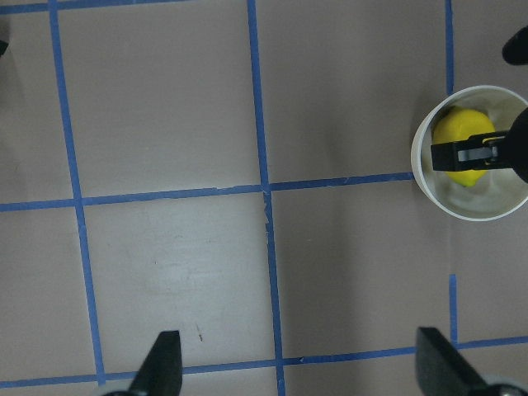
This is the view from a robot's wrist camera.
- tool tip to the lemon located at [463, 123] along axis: 29.3 cm
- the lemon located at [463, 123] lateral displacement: 21.0 cm to the right
